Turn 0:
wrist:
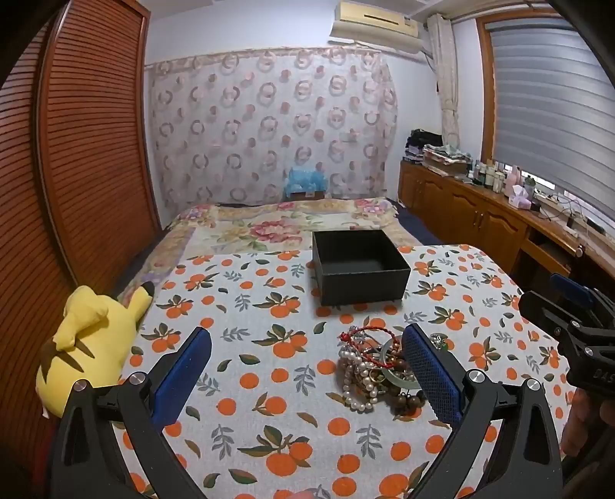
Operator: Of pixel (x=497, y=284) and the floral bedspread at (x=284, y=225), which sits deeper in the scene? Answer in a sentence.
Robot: I'd go with the floral bedspread at (x=284, y=225).
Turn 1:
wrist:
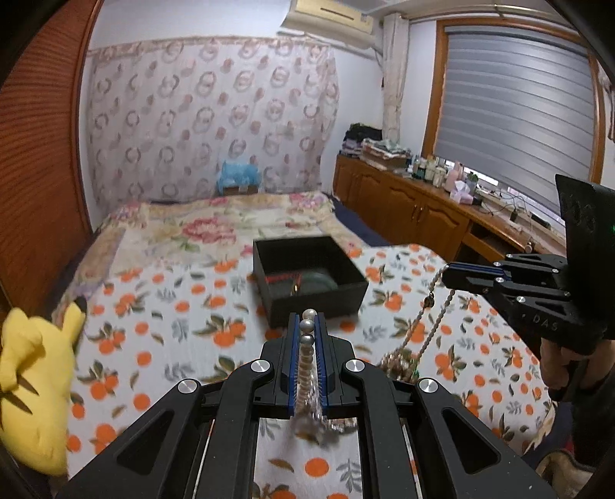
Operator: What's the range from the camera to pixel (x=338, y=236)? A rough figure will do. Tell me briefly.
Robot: Around 4 feet.
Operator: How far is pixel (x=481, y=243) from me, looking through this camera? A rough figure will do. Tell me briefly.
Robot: About 3 feet from the camera.
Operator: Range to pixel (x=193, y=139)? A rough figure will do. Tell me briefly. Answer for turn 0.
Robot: 6 feet from the camera.
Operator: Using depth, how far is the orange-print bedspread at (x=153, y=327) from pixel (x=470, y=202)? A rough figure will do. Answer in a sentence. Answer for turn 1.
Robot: They're about 6 feet apart.
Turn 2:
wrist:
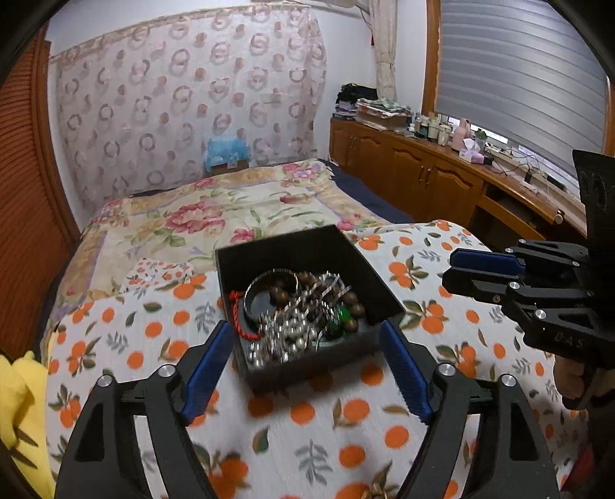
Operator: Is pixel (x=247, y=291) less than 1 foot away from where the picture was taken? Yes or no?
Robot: Yes.
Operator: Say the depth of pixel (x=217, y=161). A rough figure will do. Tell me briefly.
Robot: 5 feet from the camera.
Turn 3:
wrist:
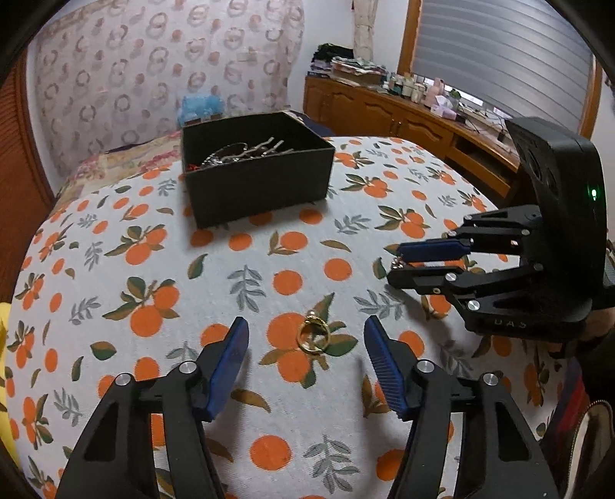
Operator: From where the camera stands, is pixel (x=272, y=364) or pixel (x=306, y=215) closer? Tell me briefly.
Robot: Pixel (x=272, y=364), I think.
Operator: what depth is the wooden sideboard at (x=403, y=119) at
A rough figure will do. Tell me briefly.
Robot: About 4 feet from the camera.
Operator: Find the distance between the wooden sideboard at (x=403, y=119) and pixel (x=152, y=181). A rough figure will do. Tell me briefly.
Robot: Around 5 feet, point to point.
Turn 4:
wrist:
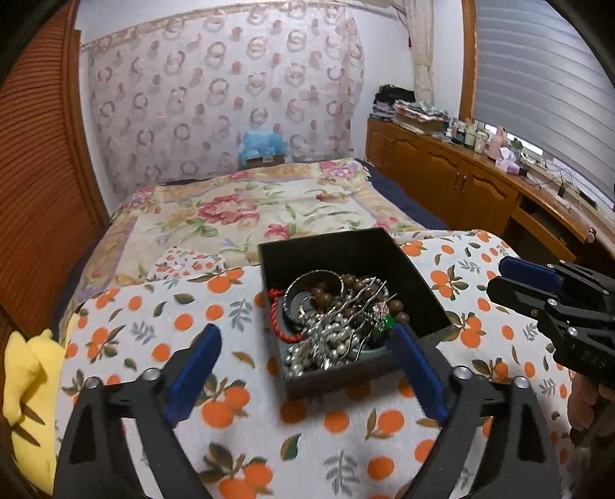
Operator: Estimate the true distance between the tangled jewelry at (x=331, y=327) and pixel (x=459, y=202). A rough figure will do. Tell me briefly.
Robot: Approximately 5 feet.
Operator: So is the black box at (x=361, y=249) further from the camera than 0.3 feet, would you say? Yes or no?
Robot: Yes.
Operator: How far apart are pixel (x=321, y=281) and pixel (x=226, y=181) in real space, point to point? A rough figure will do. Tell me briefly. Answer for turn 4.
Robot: approx 4 feet
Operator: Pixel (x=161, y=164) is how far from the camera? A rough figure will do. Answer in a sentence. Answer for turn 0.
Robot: Pixel (x=161, y=164) sits about 6 feet away.
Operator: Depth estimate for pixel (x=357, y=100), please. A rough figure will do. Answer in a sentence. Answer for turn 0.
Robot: It's 6 feet away.
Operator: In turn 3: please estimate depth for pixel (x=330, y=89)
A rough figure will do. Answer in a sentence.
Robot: I'd estimate 5 feet.
